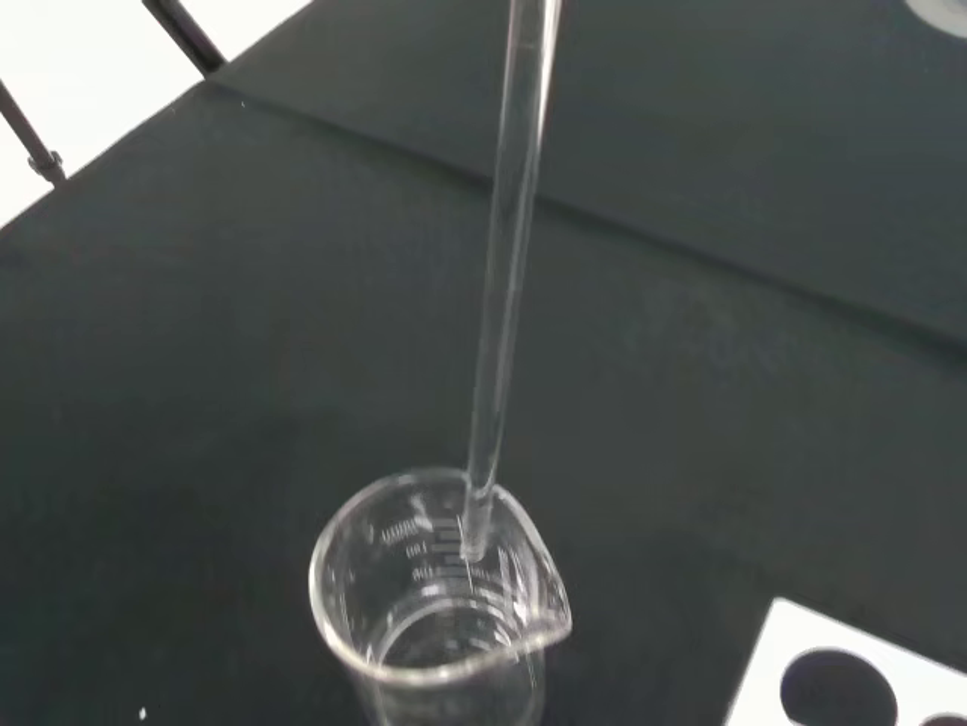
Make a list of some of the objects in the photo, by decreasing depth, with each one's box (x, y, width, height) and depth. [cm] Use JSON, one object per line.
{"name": "clear glass beaker", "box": [310, 469, 261, 257], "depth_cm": 33.9}
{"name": "white rack with holes", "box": [725, 599, 242, 127], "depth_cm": 24.8}

